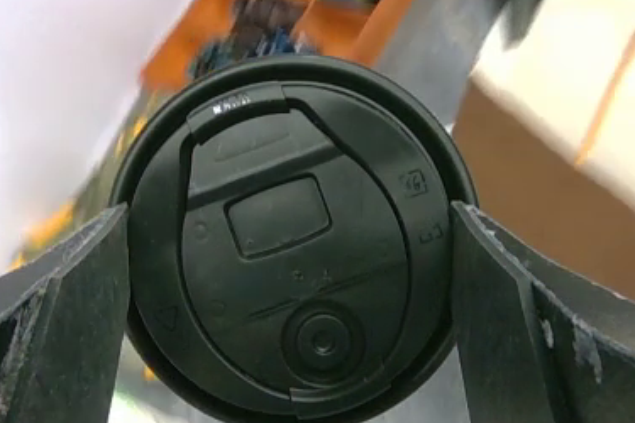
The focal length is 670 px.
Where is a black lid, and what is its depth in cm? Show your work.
Location: (292, 186)
Opposite edges: (131, 265), (448, 225)
Size in pixels = √((448 - 131)² + (265 - 225)²) = 320 px
Actual size ≈ 6.6 cm
Depth = focal length · actual size / size in pixels = 670 · 6.6 / 320 = 13.8 cm
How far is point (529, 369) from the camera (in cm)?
9.6
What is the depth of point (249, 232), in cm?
13.7
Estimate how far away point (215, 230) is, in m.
0.137
